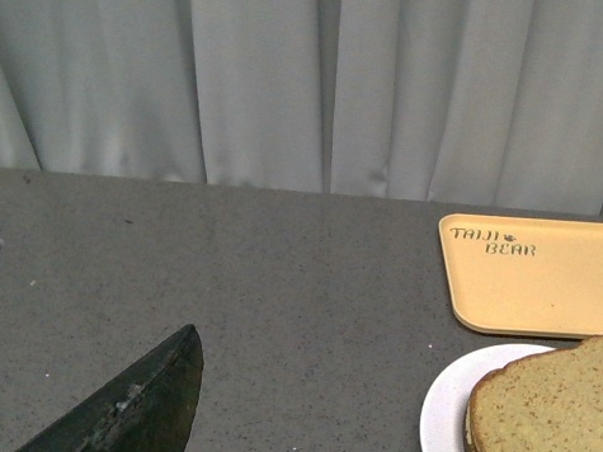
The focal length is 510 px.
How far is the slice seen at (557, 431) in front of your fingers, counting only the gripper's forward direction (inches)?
Approx. 6.3 in.
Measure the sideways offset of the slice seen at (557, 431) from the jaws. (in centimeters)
Something like 12.5 cm right.
